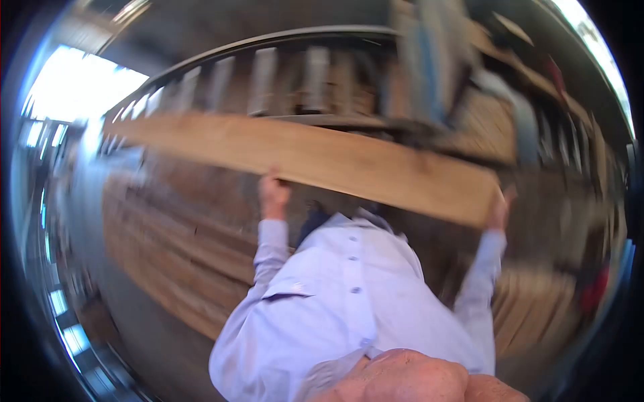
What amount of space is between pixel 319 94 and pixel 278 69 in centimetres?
19.4

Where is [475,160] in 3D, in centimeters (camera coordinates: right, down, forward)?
(49.7, -10.8, 55.1)

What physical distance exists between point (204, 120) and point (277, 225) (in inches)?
20.56

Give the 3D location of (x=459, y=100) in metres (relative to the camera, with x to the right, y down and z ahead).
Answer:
(0.304, -0.213, 0.365)

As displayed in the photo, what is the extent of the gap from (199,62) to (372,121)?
81.2 centimetres

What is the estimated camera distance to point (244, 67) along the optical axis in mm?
645

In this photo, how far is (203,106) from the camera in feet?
2.195

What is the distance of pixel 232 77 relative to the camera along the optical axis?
650 millimetres

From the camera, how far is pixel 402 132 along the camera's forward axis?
604mm

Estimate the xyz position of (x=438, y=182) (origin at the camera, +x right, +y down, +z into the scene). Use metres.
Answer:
(0.295, -0.026, 0.485)

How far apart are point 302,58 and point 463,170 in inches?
25.87

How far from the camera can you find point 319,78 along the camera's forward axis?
632 millimetres

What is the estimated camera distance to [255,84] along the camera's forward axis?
643 millimetres

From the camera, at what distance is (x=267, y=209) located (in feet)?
1.794

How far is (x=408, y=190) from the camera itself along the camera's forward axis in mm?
502

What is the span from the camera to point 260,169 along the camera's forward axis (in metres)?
0.581

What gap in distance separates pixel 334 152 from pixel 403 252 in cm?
31.6
